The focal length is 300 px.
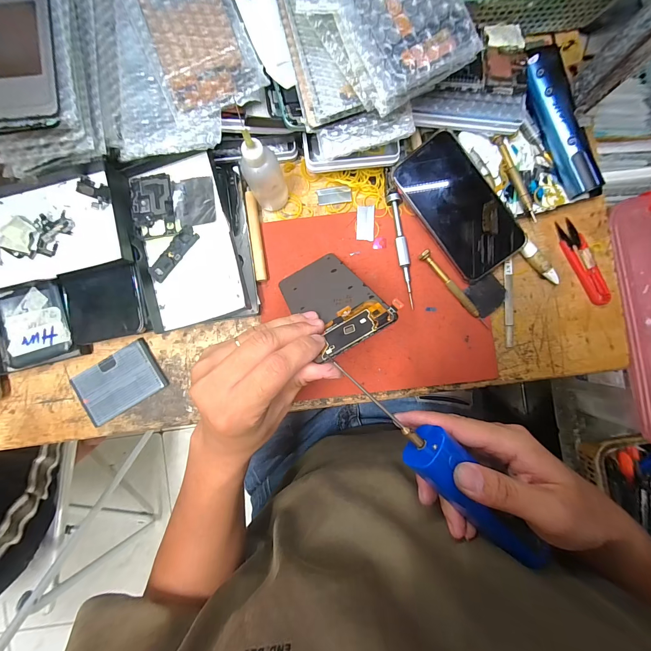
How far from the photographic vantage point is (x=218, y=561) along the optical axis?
28.5 cm

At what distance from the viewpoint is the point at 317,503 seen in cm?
31.9

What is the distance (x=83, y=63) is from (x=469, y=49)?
330mm

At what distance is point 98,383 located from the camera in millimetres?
333

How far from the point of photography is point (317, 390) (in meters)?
0.34

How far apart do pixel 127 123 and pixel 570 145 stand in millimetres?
437

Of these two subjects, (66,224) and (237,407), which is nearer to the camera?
(237,407)

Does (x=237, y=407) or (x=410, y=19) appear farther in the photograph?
(x=410, y=19)

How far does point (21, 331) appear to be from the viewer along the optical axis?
1.023ft

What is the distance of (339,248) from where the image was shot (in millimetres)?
339

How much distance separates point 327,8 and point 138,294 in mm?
295

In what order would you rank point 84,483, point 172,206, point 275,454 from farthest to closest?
1. point 84,483
2. point 275,454
3. point 172,206

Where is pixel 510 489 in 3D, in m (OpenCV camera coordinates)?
(0.123, 0.109, 0.200)

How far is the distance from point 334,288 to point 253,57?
0.21 m

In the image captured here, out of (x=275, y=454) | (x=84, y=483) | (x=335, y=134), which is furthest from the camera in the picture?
(x=84, y=483)

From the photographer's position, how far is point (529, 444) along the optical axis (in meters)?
0.22

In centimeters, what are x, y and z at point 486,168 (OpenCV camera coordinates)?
(17.0, -16.6, 32.0)

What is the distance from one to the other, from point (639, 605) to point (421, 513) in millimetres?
149

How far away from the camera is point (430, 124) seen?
12.15 inches

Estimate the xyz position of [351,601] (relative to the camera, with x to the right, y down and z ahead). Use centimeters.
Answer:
(1.8, 19.0, 20.7)

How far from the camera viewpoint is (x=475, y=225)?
318 mm

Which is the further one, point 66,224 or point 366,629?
point 66,224

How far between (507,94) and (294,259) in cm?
27.0
